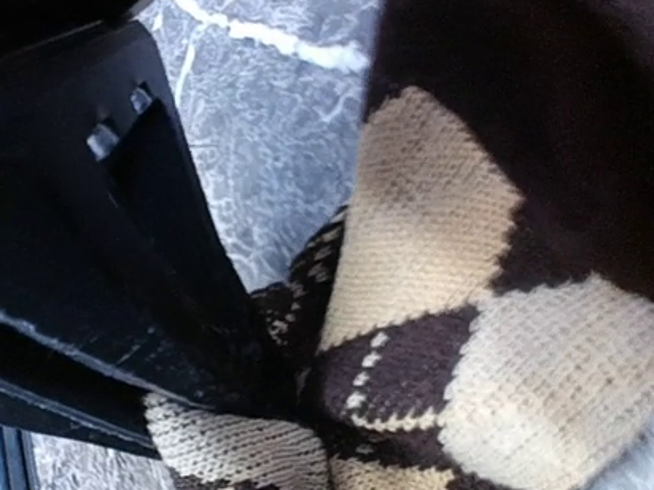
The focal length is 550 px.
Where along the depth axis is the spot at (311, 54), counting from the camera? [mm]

Roughly 133 mm from the viewpoint.

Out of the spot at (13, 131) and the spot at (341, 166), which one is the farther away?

The spot at (341, 166) is deeper.

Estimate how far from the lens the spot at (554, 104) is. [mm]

Roughly 80 mm.

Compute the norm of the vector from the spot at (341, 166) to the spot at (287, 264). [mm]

Approximately 25 mm.

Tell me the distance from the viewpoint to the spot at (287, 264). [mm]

It's 123 mm away.

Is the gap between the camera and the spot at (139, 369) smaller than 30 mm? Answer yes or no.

No

